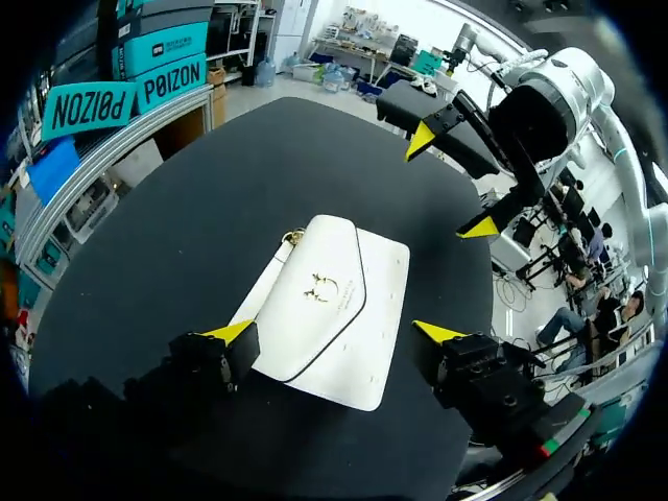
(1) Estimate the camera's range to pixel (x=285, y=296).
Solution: 21.1cm
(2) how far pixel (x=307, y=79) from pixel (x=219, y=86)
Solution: 322.5cm
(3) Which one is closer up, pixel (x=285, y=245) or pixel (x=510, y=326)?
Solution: pixel (x=285, y=245)
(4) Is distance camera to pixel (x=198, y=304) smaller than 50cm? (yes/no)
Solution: yes
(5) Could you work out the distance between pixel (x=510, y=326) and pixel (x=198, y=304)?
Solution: 216.0cm
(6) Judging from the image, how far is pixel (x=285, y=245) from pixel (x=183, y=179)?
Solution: 24.1cm
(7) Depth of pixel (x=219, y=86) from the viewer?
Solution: 71.7cm
